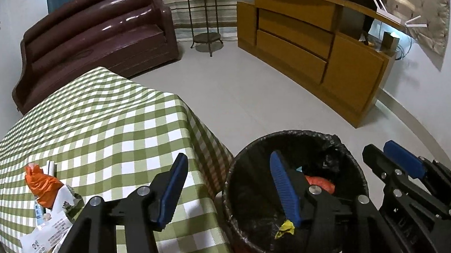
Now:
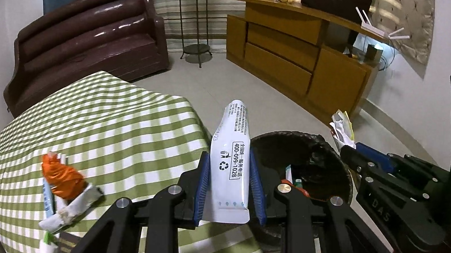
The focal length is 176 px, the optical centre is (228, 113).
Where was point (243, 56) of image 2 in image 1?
[255, 43]
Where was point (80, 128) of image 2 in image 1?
[69, 132]
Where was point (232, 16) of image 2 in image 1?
[242, 3]
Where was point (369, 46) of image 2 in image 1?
[385, 33]
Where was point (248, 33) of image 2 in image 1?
[259, 20]
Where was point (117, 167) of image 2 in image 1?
[97, 178]
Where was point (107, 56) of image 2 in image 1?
[114, 49]
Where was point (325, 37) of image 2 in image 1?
[339, 23]
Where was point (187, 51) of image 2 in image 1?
[197, 40]
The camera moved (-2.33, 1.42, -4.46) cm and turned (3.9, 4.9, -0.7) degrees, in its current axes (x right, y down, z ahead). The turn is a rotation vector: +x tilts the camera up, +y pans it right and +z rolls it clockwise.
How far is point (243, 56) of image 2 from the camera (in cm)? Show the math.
In image 1: (255, 43)
Lens distortion: too large to triangulate
Estimated depth ≈ 152.0 cm
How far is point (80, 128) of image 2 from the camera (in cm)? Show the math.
In image 1: (69, 132)
Lens distortion: too large to triangulate
Estimated depth ≈ 20.9 cm
